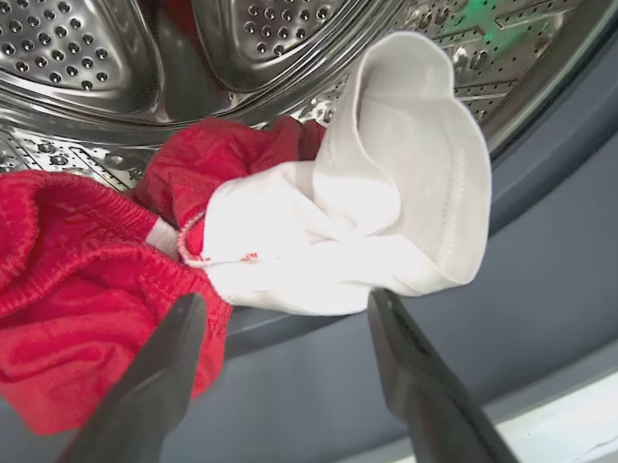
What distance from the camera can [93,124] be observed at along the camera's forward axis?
34.6 cm

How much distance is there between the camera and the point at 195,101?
359mm

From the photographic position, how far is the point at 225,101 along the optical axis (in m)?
0.37

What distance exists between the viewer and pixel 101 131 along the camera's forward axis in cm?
34.7

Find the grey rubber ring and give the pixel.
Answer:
(601, 232)
